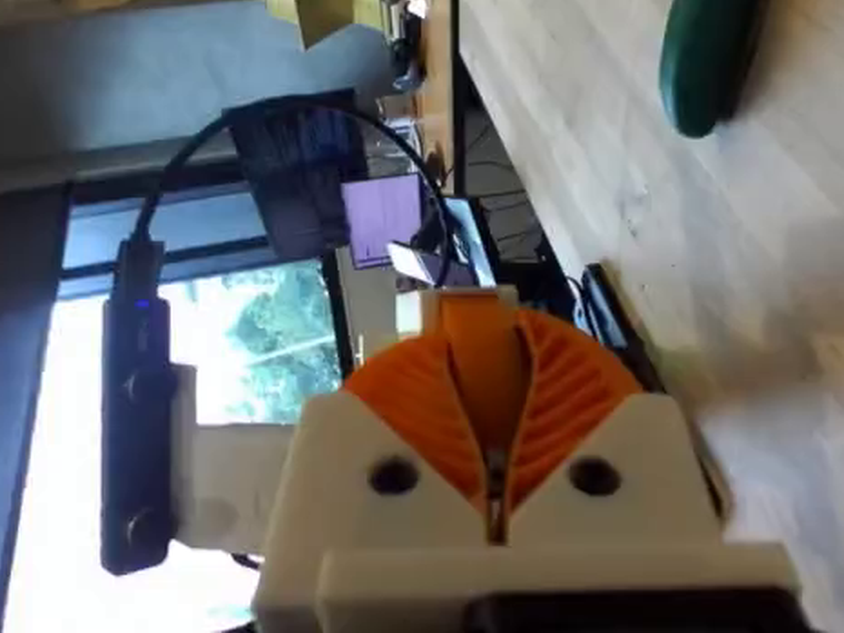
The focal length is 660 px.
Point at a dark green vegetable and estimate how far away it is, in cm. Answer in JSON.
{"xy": [719, 6], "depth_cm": 27.1}
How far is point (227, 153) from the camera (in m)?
3.539
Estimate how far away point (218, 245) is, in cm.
336.8
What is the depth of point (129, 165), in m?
3.325
